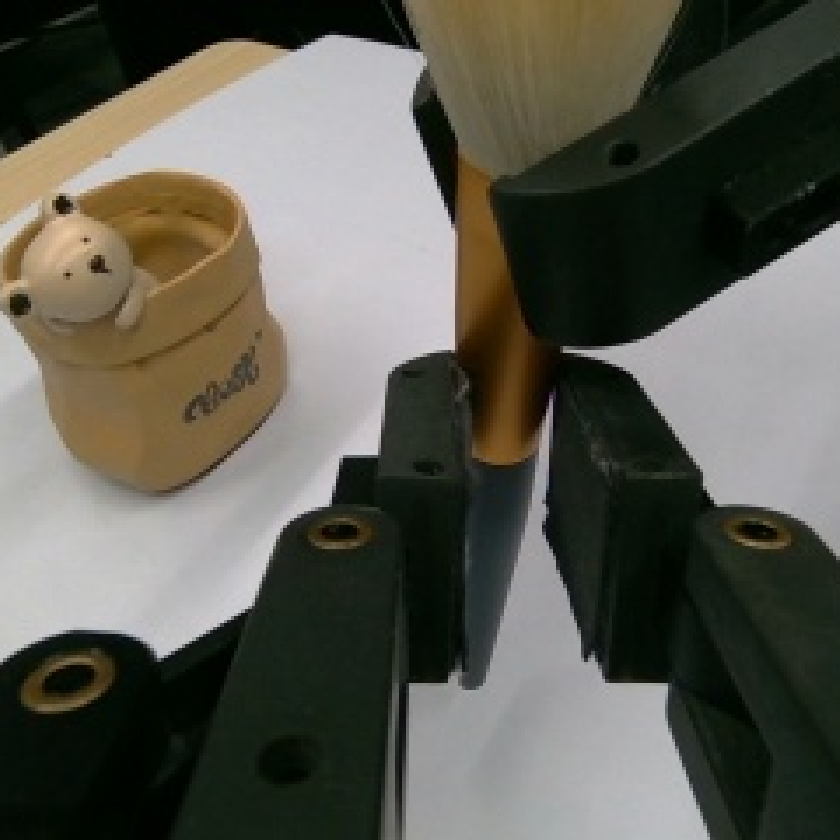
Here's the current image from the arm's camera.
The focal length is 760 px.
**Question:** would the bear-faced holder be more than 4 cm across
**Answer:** yes

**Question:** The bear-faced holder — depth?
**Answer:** 21.7 cm

